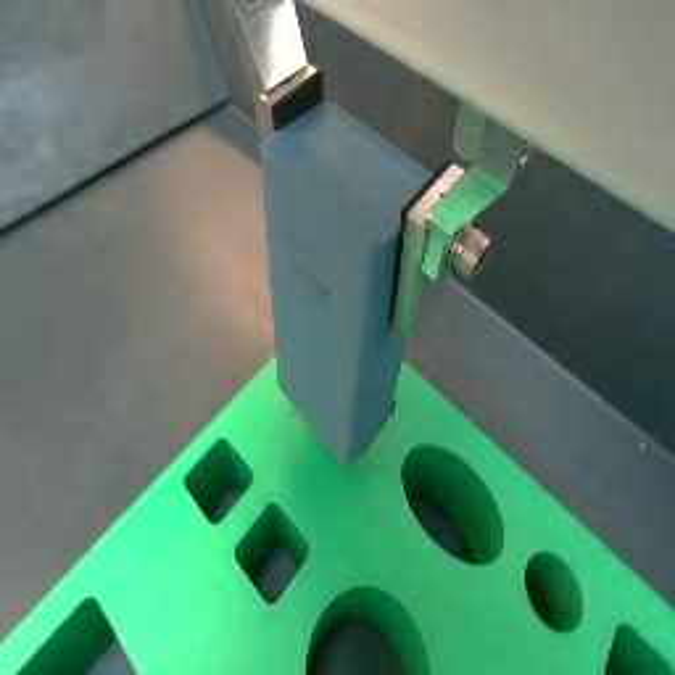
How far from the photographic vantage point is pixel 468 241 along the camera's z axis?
10.9 centimetres

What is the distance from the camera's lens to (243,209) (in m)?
0.38

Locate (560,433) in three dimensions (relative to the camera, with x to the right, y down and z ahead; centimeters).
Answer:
(16.1, 5.1, 28.6)

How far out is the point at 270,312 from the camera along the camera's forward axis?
12.82 inches

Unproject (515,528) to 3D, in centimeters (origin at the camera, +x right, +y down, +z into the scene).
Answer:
(9.1, 7.1, 20.1)

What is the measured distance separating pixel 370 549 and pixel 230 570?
6.5 centimetres

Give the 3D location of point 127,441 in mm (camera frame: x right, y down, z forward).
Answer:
(-132, 51, 267)

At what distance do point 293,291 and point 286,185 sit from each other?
1.26 inches

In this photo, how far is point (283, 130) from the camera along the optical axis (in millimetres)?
132

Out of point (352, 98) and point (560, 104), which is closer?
point (560, 104)

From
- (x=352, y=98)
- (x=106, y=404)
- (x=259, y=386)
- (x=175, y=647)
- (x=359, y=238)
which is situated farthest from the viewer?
(x=352, y=98)

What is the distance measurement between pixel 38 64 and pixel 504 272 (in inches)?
16.90

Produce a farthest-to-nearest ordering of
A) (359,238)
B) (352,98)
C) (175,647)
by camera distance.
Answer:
(352,98), (175,647), (359,238)

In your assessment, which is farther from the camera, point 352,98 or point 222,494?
point 352,98

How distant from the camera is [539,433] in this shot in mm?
285

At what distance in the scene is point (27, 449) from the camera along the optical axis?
0.26 m

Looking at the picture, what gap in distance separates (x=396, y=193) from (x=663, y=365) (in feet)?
0.83

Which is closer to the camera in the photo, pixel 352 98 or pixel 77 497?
pixel 77 497

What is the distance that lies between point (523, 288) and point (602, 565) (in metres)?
0.16

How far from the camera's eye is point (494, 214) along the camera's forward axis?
1.008ft

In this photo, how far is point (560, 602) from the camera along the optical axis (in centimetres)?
20.4

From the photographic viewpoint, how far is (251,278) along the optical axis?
34.2cm

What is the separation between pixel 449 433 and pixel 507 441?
0.08 meters
